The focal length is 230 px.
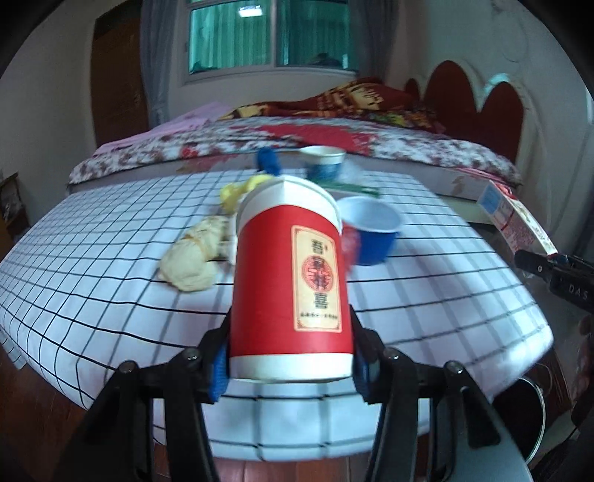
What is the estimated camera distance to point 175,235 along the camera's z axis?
302mm

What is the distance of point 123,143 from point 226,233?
0.891 m

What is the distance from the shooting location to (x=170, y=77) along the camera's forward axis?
1412 millimetres

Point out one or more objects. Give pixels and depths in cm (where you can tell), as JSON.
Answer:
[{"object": "checked table", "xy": [111, 281], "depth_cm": 22.0}, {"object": "beige cloth", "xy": [195, 255], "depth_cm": 22.4}, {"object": "red paper cup", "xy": [290, 281], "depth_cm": 6.9}, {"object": "dark bin", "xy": [525, 412]}, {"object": "carton", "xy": [513, 219]}]

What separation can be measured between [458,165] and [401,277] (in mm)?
661

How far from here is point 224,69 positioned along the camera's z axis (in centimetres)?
146.9

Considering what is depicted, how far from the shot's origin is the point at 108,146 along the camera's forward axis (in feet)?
2.259

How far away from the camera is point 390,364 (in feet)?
0.204

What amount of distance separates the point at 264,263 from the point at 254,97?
208.1cm

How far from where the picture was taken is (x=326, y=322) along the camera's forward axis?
2.63 inches

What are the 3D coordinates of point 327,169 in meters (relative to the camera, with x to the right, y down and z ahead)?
(0.059, -0.133, 0.345)

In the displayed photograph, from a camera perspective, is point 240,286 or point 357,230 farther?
point 357,230

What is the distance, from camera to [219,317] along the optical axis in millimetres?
192

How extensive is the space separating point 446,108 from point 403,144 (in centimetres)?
100.1

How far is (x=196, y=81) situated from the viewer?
1.502 meters

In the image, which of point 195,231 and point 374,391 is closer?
point 374,391

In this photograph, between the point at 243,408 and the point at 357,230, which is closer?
the point at 243,408

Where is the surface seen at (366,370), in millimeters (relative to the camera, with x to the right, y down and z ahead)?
(25, 38, 64)
